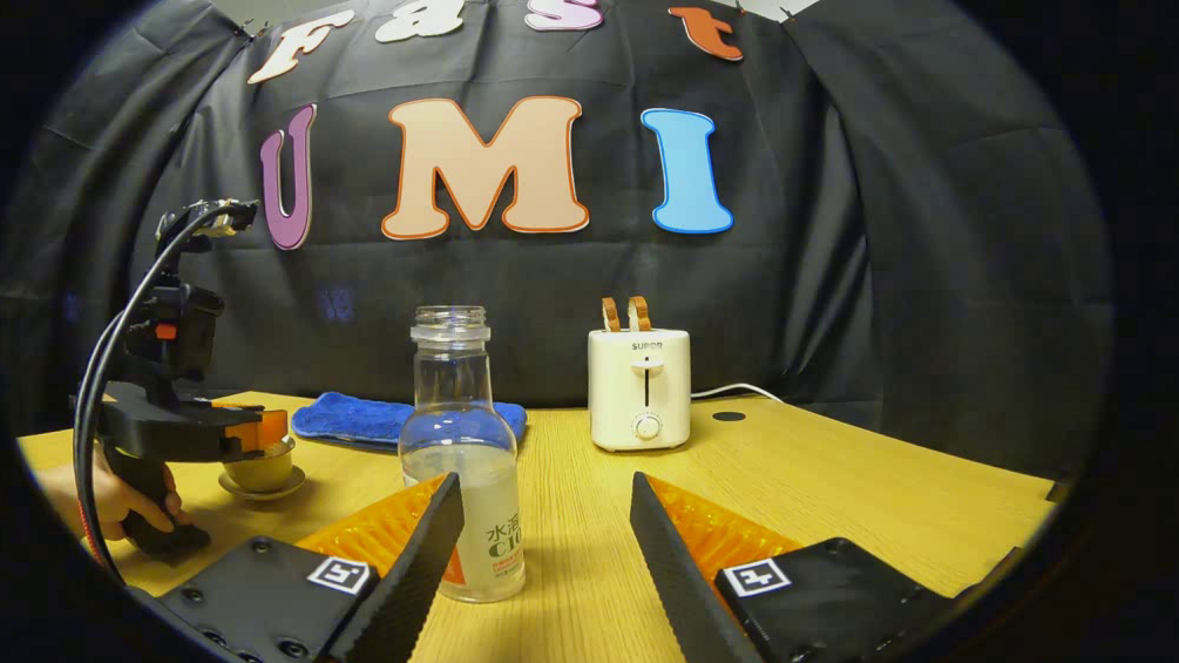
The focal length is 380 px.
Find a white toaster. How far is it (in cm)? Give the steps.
Pixel: (635, 357)
Edges: (588, 374), (690, 374)
Span in pixels = 690 - 588 = 102 px
True span ≈ 12.7 cm
Distance = focal length × true span / span in pixels = 380 × 12.7 / 102 = 47.3 cm
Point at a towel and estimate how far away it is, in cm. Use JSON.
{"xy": [349, 421], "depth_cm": 44.9}
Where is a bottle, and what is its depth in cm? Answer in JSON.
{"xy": [458, 439], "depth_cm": 16.4}
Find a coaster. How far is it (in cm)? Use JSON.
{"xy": [297, 474], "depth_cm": 28.5}
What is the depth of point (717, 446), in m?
0.44
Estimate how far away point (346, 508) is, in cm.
26.8
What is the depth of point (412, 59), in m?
0.60
